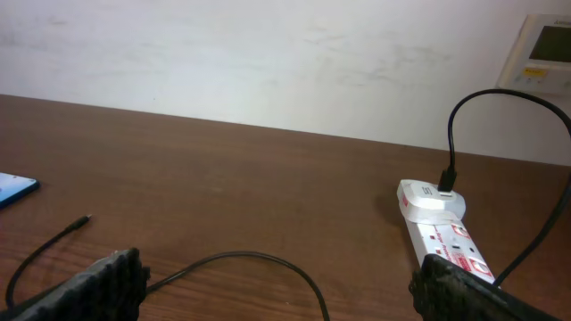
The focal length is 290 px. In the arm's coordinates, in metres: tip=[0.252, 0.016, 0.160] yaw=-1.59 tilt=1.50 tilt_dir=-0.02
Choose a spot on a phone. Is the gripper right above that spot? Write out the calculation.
Phone: pixel (16, 185)
Spot straight below the gripper: below the image
Error right in the image ≈ -0.342 m
Error up in the image ≈ 0.245 m
Image right, in the arm's axes = (cos(yaw), sin(yaw)) = (cos(-1.59), sin(-1.59)) = (-0.019, -1.000)
Image up, in the arm's axes = (-sin(yaw), cos(yaw)) = (1.000, -0.019)
Move = error right × image right + error up × image up = -0.342 × (-0.019, -1.000) + 0.245 × (1.000, -0.019) = (0.251, 0.337) m
New position = tip + move = (0.252, 0.016) + (0.251, 0.337) = (0.503, 0.353) m
Length of the move = √(0.251² + 0.337²) = 0.420 m
Lined up (within 0.02 m)? 0.420 ≥ 0.02, so no
